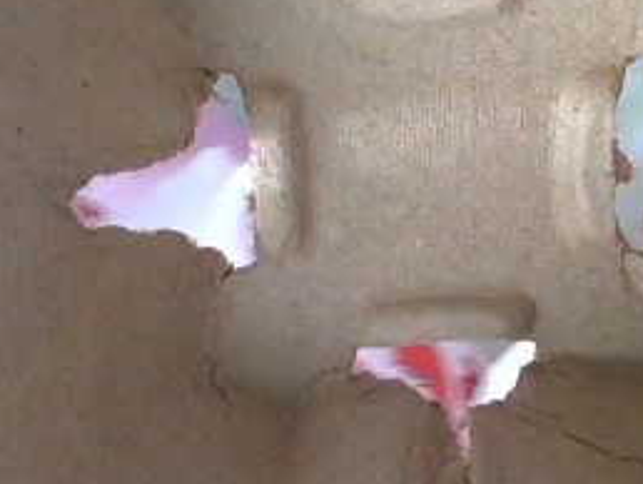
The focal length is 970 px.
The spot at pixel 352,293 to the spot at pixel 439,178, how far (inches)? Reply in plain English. 0.7 inches or so.
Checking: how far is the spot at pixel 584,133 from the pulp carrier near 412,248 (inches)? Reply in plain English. The distance is about 0.9 inches.
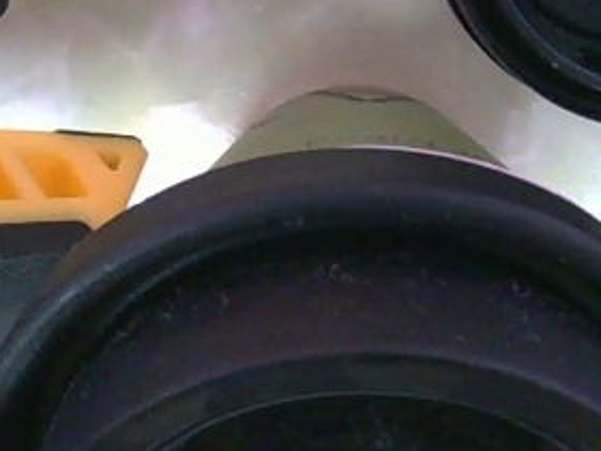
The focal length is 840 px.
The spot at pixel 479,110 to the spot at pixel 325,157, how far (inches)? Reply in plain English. 4.9 inches or so.
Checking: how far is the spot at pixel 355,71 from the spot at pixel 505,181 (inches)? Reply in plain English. The distance is about 4.7 inches.
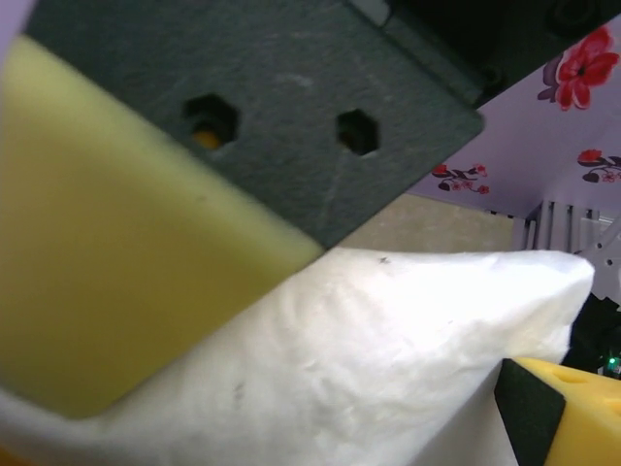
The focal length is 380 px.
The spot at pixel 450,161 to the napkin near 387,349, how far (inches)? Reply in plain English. 29.1 inches or so.
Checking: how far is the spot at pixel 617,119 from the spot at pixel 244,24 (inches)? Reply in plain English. The distance is about 28.4 inches.
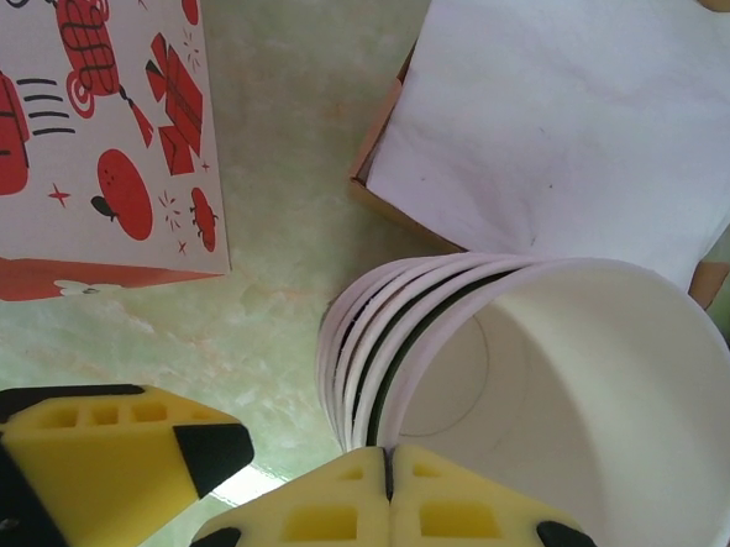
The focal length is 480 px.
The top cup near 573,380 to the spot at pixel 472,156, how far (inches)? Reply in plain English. 6.5 inches or so.
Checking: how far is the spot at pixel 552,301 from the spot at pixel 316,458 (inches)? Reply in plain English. The distance is about 8.6 inches.
